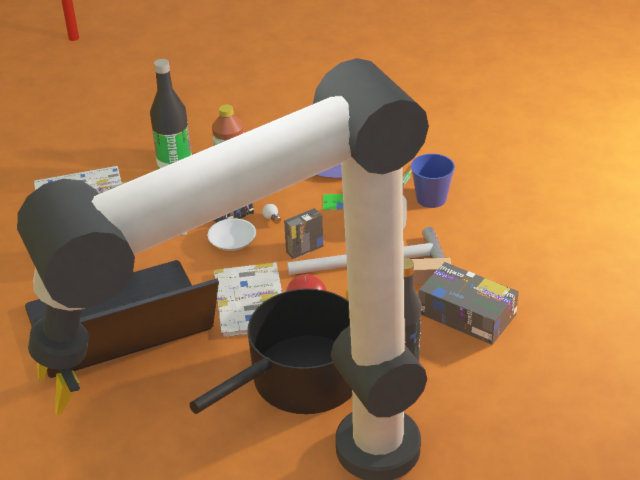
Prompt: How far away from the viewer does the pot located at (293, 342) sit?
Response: 2.09m.

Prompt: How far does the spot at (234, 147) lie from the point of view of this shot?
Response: 1.38m.

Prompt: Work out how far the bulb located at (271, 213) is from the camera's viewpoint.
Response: 2.36m.

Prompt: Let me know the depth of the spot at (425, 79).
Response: 2.80m.

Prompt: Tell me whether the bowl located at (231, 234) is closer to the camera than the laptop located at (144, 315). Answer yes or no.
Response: No.

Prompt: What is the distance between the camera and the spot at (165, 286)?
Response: 2.21m.

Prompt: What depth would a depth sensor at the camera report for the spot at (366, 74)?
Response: 1.45m.

